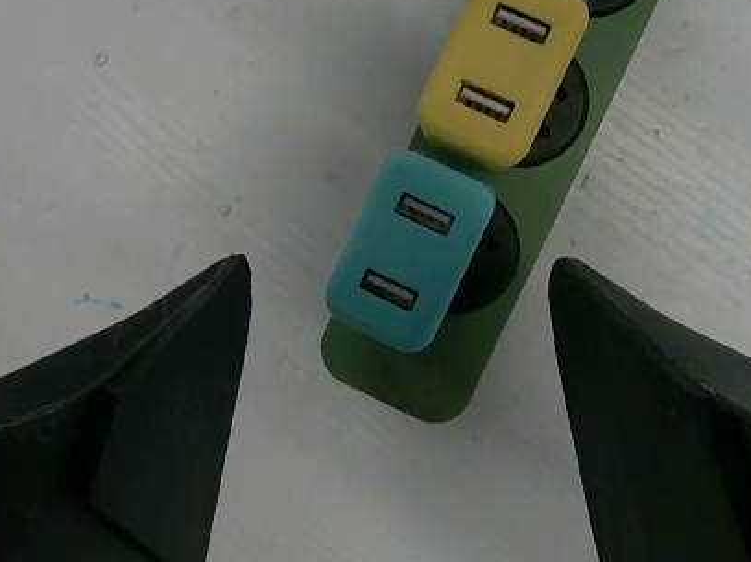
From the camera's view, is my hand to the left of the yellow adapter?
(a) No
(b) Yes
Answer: (b) Yes
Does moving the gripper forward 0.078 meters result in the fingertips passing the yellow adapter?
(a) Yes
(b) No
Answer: (a) Yes
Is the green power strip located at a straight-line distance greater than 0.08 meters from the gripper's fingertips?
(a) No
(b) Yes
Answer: (a) No
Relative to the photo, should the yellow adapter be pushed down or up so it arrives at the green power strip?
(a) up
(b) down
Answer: (b) down
